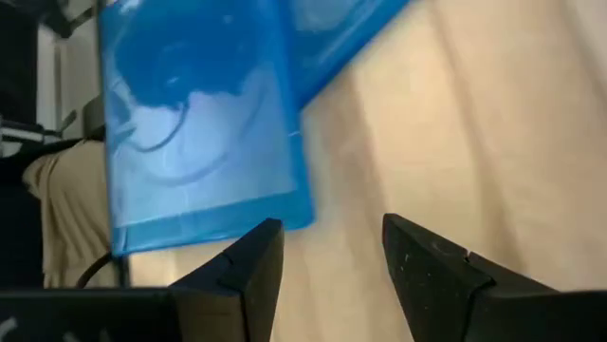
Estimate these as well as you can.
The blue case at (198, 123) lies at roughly 169 mm from the camera.
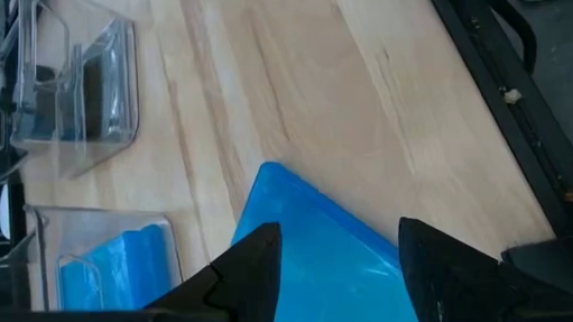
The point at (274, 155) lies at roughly 251 mm from the camera.
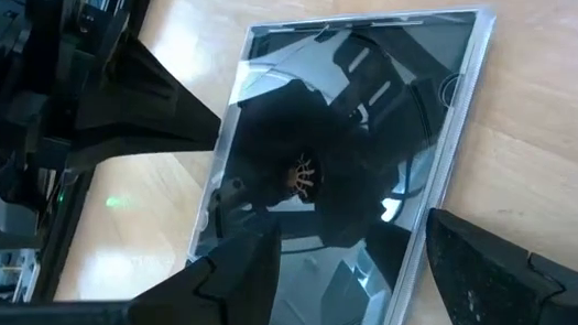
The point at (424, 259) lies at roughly 108 mm from the camera.
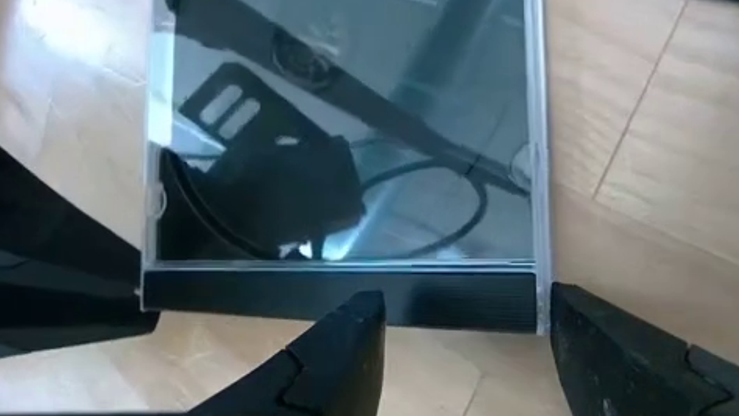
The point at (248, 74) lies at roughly 155 mm from the camera.
